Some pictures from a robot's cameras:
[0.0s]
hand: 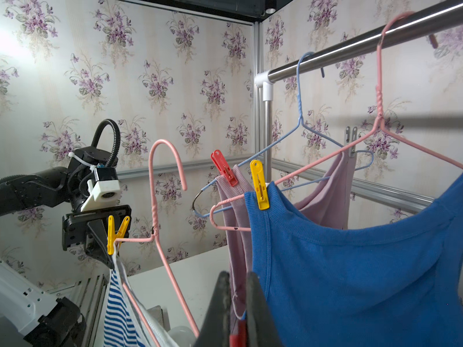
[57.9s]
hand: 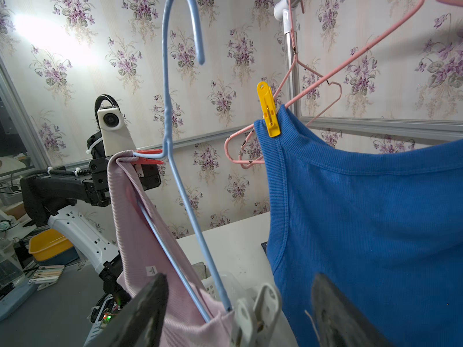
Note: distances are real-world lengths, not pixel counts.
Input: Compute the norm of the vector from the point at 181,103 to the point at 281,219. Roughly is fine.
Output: About 70 centimeters.
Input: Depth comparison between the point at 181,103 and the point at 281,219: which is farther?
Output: That's the point at 181,103.
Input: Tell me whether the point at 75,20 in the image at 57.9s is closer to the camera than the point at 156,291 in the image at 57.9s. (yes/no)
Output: no
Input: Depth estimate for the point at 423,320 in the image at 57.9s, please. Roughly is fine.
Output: 22 centimeters or so.
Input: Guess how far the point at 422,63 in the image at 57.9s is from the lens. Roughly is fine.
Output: 42 centimeters or so.
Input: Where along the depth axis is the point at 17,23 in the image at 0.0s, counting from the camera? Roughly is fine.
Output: Close to 58 centimeters.
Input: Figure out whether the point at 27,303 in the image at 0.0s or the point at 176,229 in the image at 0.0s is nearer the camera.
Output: Going with the point at 27,303 in the image at 0.0s.
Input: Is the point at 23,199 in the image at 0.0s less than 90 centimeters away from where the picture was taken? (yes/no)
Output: yes
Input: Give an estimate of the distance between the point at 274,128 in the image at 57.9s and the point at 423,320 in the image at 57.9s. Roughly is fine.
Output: Looks like 28 centimeters.
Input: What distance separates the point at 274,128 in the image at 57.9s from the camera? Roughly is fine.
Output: It's 22 centimeters away.
